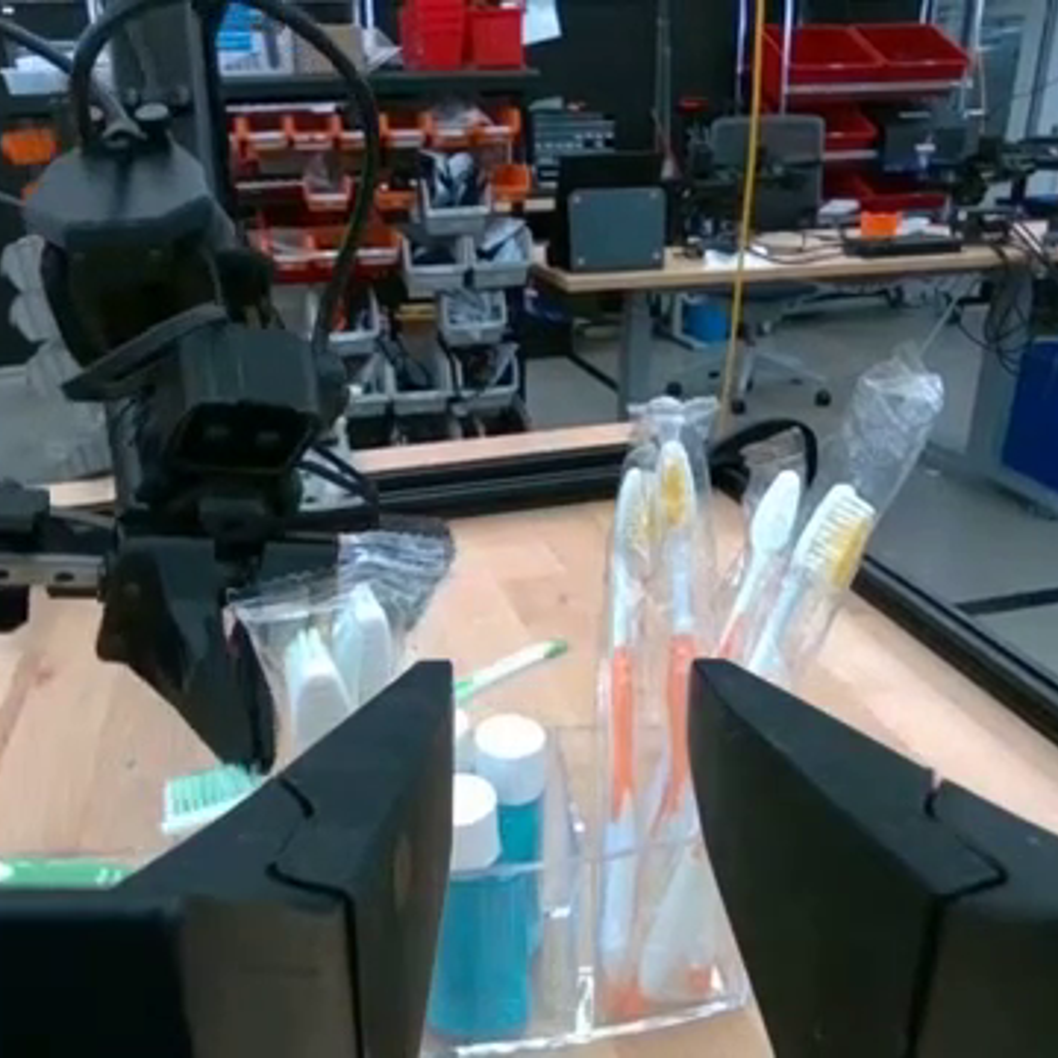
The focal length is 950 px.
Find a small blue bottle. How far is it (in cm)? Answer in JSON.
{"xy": [483, 956], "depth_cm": 29.3}
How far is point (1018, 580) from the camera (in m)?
2.423
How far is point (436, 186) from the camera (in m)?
2.242
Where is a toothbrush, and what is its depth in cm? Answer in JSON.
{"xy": [771, 533], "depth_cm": 33.0}
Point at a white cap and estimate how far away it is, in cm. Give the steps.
Location: (509, 736)
Endpoints: (509, 715), (509, 803)
Size in the image = 803 - 715 = 88 px
True size ≈ 2.9 cm
Distance from the camera = focal length · true size / size in the image = 950 · 2.9 / 88 = 31.3 cm
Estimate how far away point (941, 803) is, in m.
0.070
